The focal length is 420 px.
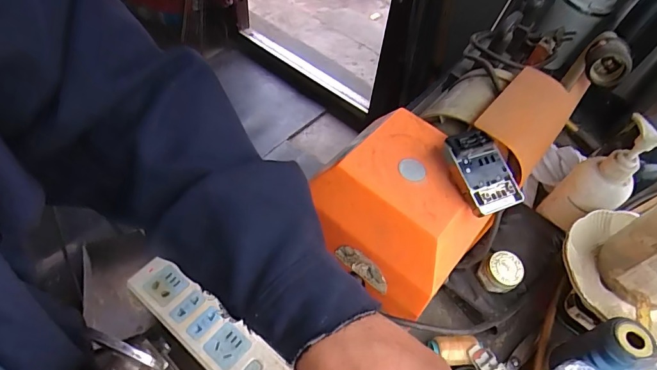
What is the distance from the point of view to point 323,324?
21.8cm

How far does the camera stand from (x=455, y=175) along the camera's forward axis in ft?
1.15

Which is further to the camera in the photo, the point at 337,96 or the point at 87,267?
the point at 337,96

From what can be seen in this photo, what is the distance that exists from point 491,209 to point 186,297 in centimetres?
29.2

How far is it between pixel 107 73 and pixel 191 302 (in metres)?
0.24

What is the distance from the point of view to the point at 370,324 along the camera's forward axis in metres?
0.23

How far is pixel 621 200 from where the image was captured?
0.44 metres

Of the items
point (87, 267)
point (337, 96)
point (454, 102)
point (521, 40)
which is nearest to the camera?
point (454, 102)

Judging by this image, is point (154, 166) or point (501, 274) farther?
point (501, 274)

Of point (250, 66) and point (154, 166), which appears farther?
point (250, 66)

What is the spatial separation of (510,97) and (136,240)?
39.73 inches

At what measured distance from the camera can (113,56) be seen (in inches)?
9.80

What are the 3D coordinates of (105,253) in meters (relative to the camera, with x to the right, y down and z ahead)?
(-0.605, 0.186, 1.125)

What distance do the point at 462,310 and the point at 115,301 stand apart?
1.01 m

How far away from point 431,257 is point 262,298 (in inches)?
5.98

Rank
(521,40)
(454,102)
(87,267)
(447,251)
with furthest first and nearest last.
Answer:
1. (87,267)
2. (521,40)
3. (454,102)
4. (447,251)

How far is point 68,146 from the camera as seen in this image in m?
0.27

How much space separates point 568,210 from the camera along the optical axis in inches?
18.49

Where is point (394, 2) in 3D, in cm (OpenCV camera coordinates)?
(15.2, -41.6, 94.9)

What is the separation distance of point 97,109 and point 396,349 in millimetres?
214

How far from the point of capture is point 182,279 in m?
0.41

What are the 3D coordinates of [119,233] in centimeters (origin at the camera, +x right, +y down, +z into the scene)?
(-55.8, 13.1, 110.8)

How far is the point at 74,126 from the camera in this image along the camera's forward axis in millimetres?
245
